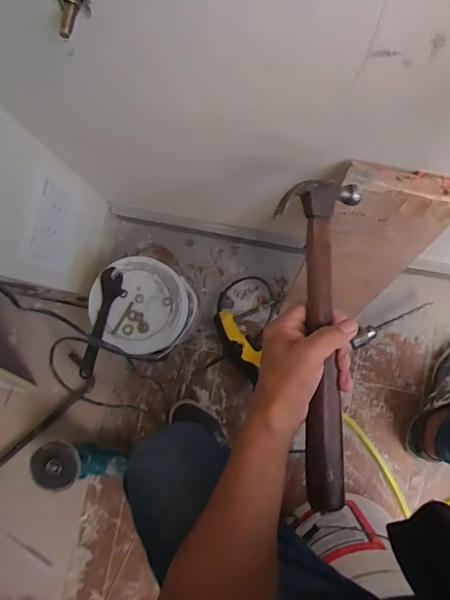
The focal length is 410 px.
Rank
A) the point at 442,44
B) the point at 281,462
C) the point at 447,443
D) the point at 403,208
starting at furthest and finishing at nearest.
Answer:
1. the point at 447,443
2. the point at 403,208
3. the point at 281,462
4. the point at 442,44

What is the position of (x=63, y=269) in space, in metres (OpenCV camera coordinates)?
(-0.283, -0.054, 0.719)

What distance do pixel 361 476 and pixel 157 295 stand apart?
57.9 centimetres

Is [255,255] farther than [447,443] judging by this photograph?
Yes

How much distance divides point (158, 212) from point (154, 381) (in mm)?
353

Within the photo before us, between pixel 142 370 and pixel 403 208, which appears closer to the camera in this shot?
pixel 403 208

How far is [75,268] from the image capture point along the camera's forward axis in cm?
76.6

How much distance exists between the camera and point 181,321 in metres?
0.72

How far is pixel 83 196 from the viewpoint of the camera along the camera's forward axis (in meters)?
0.71

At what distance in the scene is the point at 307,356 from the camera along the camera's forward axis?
0.37 meters

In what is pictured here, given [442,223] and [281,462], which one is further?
[442,223]

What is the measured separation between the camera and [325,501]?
38.7 cm

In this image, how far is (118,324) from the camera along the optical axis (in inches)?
27.73

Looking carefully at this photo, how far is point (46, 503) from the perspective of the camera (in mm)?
919

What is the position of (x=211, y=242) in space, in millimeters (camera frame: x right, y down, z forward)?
(-30, -124, 884)

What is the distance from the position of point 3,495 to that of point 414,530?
86.6 cm

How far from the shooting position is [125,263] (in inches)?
27.64

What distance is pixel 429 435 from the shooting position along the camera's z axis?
782 mm

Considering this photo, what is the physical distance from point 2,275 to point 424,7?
494 mm

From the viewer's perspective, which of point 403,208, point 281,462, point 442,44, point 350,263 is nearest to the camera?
point 442,44

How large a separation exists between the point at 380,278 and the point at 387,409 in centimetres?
37.2

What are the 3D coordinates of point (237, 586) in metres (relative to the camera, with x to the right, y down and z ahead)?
(0.011, 0.250, 0.356)

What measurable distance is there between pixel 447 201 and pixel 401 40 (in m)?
0.23
